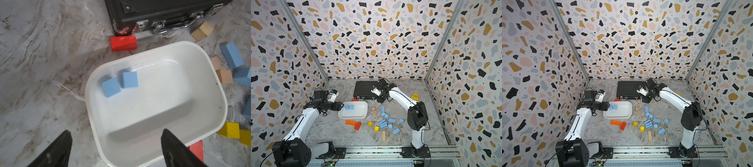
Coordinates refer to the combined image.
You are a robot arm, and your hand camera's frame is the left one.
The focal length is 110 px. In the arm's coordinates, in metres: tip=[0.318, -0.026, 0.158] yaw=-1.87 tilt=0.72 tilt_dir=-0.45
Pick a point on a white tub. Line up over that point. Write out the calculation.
White tub: at (216, 89)
Spot straight below the gripper: (107, 114)
Offset right in the image ≈ 0.205 m
Offset up in the image ≈ 0.045 m
Image right, in the arm's axes = (cos(yaw), sin(yaw)) = (cos(-1.87), sin(-1.87)) = (-0.295, -0.956)
Image up, in the arm's axes = (-sin(yaw), cos(yaw)) = (0.956, -0.295)
Move = offset right · image right + offset up · image up = 0.205 · (-0.295, -0.956) + 0.045 · (0.956, -0.295) = (-0.017, -0.209) m
Goal = tip + move = (0.318, -0.026) + (-0.017, -0.209) = (0.301, -0.235) m
Distance to move = √((-0.017)² + (-0.209)²) = 0.210 m
Lined up before the move (within 0.02 m)? 0.210 ≥ 0.02, so no
